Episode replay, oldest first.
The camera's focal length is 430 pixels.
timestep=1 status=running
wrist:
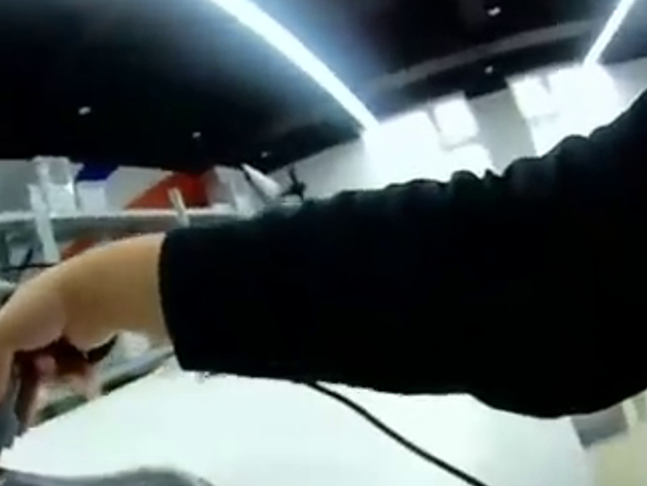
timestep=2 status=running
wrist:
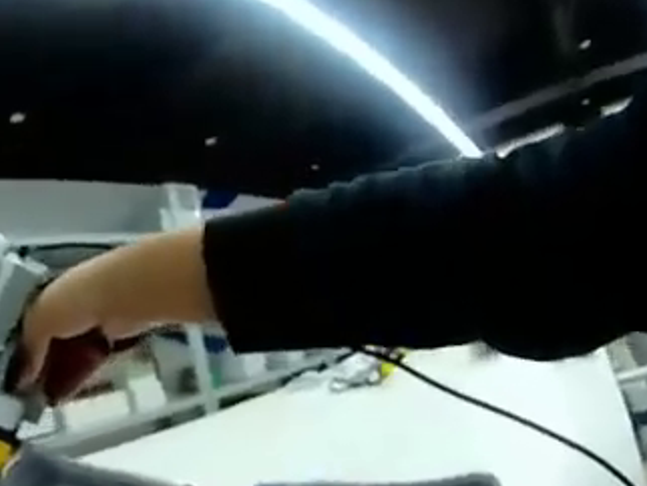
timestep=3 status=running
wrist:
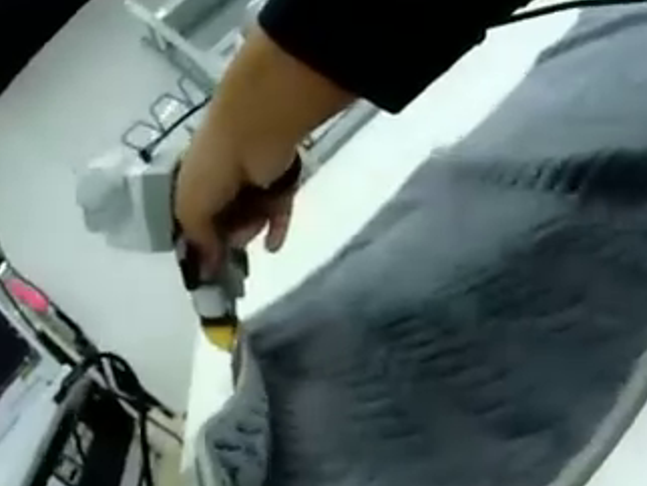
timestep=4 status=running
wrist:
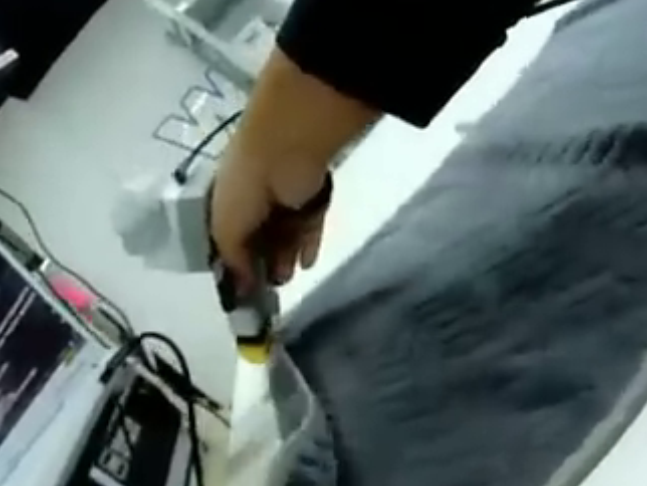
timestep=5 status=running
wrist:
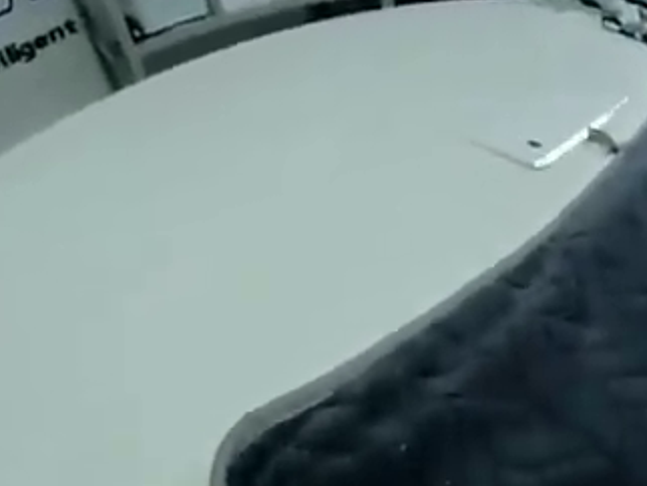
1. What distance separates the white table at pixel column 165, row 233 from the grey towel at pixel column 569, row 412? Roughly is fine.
0.2 m
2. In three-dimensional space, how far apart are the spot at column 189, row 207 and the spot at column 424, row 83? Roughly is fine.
0.3 m
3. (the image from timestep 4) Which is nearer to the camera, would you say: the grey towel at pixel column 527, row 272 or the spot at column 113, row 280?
The grey towel at pixel column 527, row 272
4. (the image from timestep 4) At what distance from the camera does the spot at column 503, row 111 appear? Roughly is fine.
0.4 m
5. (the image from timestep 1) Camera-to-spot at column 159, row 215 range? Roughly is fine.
3.3 m
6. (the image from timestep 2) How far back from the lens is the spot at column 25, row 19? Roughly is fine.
1.7 m
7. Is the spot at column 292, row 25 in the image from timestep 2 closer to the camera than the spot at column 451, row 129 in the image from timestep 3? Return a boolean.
False
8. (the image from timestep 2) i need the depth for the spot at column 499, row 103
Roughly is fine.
4.6 m
